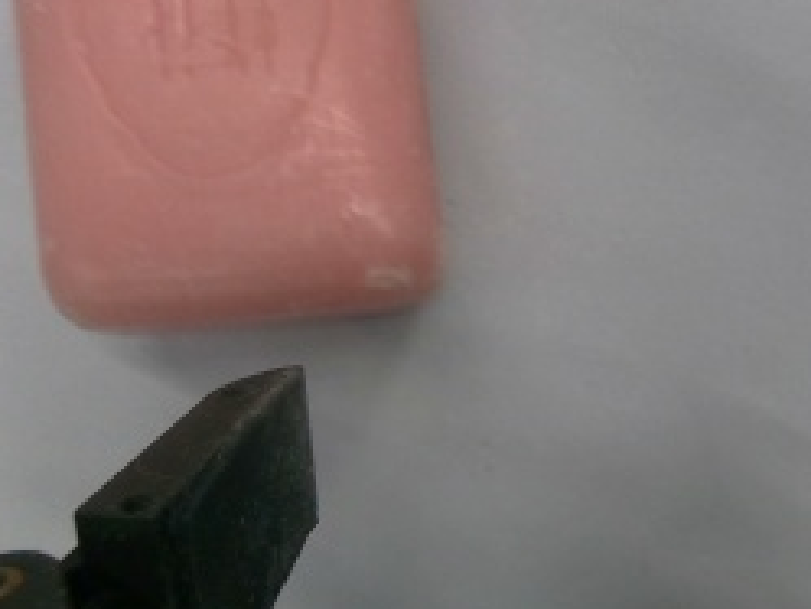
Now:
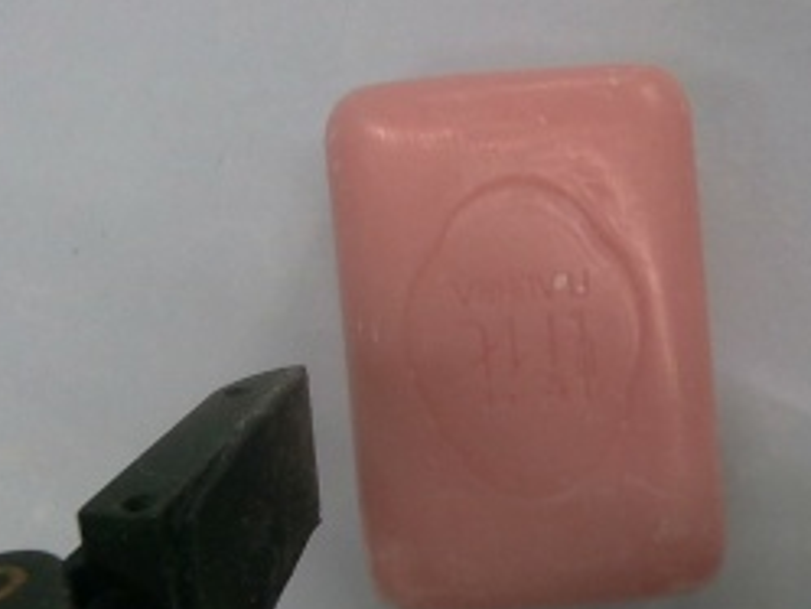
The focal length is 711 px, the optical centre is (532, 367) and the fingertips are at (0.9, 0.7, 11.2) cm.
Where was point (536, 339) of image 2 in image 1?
[213, 10]
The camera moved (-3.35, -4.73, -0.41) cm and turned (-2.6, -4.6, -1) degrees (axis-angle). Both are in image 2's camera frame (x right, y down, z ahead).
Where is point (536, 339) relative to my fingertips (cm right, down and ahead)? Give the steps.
In image 1: (213, 10)
Lens distortion: small
Corrected for the turn = (213, 10) rotated by (2.6, 4.6, 1) degrees = (279, -24)
Shift in y = -24 − 339 = -363 px
Pixels from centre = -24 − 367 = -391 px
Depth = (focal length × move down − pixels from centre × move ahead) ÷ shift = (711 × (-4.73) − (-391) × (-0.41)) ÷ (-363) = (-3363.03 − 160.31) ÷ (-363) = -3523.34 ÷ (-363) = 9.7 cm
Right of the camera = (x − centre x) × depth ÷ focal length = (536 − 532) × 9.7 ÷ 711 = 0.1 cm
Down from the camera = (y − centre y) × depth ÷ focal length = (339 − 367) × 9.7 ÷ 711 = -0.4 cm
From the fingertips = (right, down, depth) − fingertips = (0.1, -0.4, 9.7) − (0.9, 0.7, 11.2) = (-0.8, -1.1, -1.5) cm
Would the fingertips close on that exact spot? maybe
